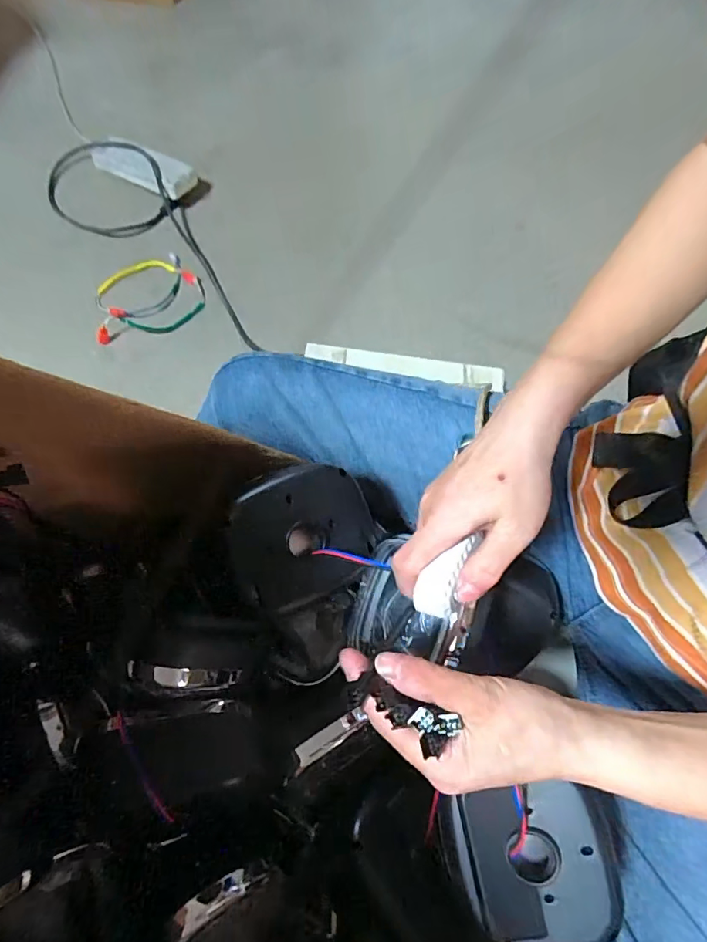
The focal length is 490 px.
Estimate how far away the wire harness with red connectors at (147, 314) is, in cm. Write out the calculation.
Edge pixels: (97, 306), (203, 285)
True size ≈ 19.4 cm
Size in pixels = √((203 − 97)² + (306 − 285)²) = 108 px
Distance = focal length × true size ÷ size in pixels = 490 × 19.4 ÷ 108 = 88.0 cm
